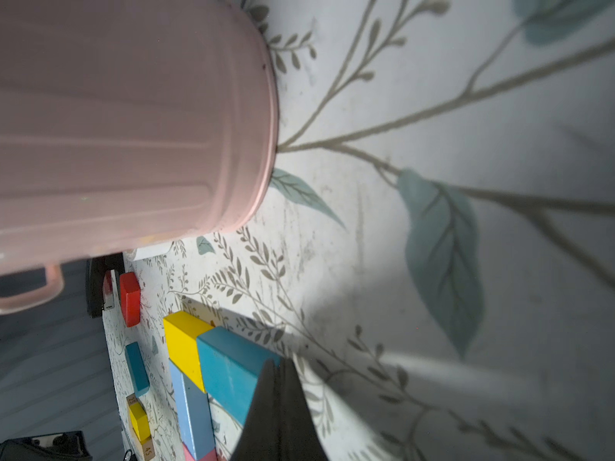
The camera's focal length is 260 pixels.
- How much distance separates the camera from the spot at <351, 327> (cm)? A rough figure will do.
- Somewhere near 8 cm.
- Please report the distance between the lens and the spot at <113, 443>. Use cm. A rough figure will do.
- 71 cm, roughly.
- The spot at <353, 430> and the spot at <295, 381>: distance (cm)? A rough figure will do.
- It comes to 3 cm.
